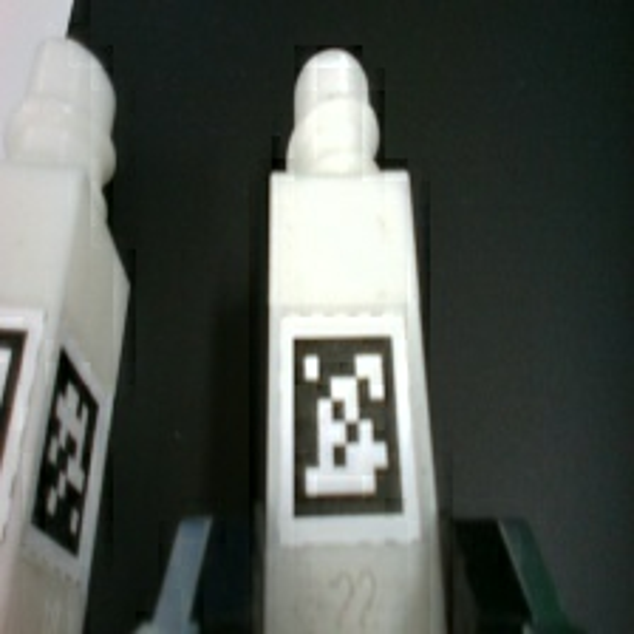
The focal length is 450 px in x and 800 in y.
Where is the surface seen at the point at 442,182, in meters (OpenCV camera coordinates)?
(0.036, -0.022, 0.134)

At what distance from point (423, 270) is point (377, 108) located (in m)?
0.03

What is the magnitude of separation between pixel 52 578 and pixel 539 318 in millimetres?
120

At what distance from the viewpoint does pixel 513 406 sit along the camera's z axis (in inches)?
4.60

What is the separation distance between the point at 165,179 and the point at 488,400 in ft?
0.31

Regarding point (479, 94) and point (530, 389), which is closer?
point (530, 389)

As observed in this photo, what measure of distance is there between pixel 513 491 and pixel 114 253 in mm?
102

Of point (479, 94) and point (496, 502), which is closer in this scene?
point (496, 502)

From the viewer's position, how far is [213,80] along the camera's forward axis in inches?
5.47

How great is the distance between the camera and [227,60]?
141mm

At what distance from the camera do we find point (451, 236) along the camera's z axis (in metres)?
0.13

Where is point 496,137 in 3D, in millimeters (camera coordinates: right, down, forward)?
(54, -31, 140)

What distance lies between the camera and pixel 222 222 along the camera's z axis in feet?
0.41

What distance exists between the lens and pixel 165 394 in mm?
112

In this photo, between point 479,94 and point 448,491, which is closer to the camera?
point 448,491

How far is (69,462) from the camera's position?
90 millimetres

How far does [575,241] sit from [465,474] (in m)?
0.06

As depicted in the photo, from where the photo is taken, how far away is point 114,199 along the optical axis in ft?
0.41

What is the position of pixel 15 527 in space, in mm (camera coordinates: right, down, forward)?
(-50, 20, 73)

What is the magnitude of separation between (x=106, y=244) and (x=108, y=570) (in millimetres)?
41

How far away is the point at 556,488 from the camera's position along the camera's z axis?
11.2 centimetres
